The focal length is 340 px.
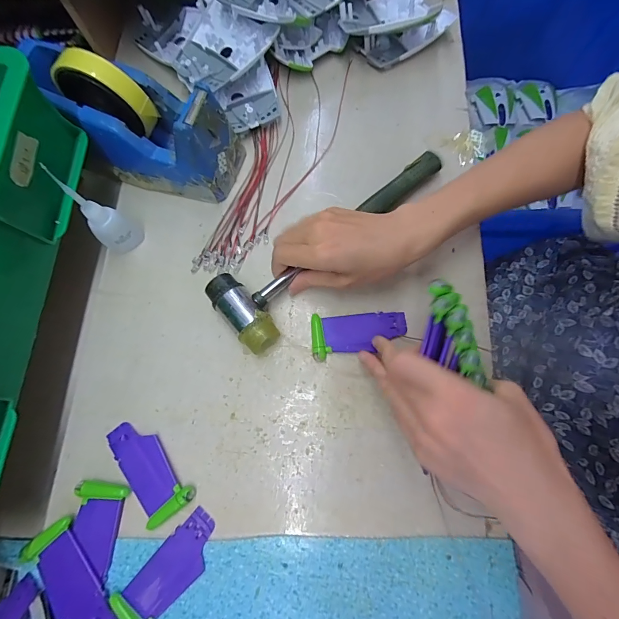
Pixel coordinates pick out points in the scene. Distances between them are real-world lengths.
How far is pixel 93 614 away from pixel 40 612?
0.041 meters

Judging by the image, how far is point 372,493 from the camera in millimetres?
292

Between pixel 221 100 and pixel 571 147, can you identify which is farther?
pixel 221 100

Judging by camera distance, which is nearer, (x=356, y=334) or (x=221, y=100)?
(x=356, y=334)

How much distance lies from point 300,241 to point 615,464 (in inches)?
13.42

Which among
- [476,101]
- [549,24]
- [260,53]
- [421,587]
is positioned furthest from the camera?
[476,101]

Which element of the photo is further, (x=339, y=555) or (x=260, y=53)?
(x=260, y=53)

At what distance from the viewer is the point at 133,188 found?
380 mm

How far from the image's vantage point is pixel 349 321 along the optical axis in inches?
12.85

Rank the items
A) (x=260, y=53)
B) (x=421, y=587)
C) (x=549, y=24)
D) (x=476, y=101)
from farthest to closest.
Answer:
(x=476, y=101) > (x=549, y=24) > (x=260, y=53) > (x=421, y=587)

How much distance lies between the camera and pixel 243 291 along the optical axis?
319 millimetres

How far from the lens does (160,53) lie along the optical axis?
1.303ft

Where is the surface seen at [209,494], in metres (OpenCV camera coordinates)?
(-0.085, 0.157, 0.297)

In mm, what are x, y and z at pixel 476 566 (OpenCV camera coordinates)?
(133, 203, 272)

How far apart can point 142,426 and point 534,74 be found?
95.1 cm

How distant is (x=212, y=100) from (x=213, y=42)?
0.458ft

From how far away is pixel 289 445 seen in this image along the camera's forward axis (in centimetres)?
30.6

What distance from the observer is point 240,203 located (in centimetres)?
36.8

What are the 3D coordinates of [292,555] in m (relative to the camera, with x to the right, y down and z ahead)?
(-0.014, 0.199, 0.282)

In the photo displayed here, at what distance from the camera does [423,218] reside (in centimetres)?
28.9

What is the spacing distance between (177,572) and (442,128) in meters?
0.498

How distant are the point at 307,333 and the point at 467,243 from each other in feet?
0.608

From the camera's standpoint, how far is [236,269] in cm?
35.1
